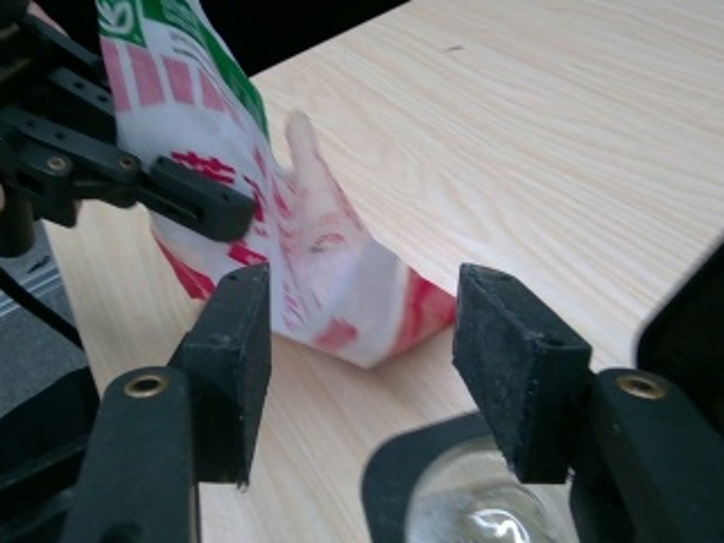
Between point <356, 141> and point <195, 100>, the nearer to the camera turns out to be point <195, 100>.
Seen from the camera, point <19, 444> lies at a depth of 34.4 cm.
Checking point <93, 111> against point <589, 444>, the farther from the camera turns out to be point <93, 111>.
Relative to the camera, point <177, 286> sits at a depth of 31.2 cm.
Along the camera's viewing axis, point <184, 299> is 30.4 cm out.
